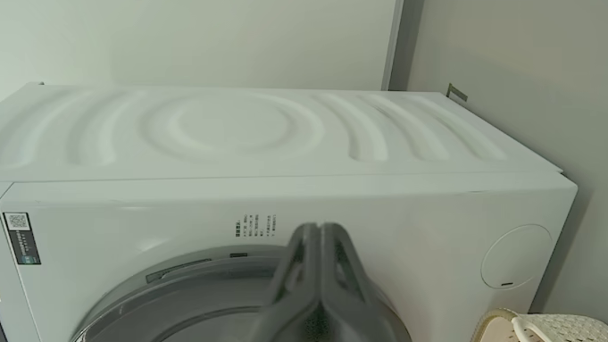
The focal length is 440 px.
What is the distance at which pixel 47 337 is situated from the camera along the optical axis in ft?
1.671

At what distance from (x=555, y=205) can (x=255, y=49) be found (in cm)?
74.6

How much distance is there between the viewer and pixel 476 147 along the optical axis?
0.641 metres

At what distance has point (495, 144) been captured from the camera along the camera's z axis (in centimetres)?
65.7

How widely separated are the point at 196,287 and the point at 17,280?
0.667 ft

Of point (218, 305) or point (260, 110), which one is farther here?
point (260, 110)

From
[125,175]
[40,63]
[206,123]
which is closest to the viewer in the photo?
[125,175]

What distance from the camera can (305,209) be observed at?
50.4 cm

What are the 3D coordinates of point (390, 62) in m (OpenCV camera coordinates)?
(0.214, -0.265, 1.128)

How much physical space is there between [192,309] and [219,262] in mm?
74

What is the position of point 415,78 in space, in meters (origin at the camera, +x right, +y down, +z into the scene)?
(0.285, -0.235, 1.158)

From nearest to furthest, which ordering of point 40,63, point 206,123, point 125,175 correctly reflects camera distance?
1. point 125,175
2. point 206,123
3. point 40,63

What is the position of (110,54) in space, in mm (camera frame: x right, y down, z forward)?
(-438, -261, 1022)

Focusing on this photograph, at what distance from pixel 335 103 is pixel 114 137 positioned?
0.379 m

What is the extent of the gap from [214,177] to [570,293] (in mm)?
527

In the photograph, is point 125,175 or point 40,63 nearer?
point 125,175

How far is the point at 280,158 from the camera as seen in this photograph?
0.591m

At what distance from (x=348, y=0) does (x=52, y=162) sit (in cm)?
75.9

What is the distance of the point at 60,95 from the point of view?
766 mm

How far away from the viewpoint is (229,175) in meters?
0.529

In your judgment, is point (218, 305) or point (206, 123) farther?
point (206, 123)

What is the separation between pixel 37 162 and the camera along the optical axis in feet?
1.708

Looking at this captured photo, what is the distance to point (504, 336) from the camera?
549mm
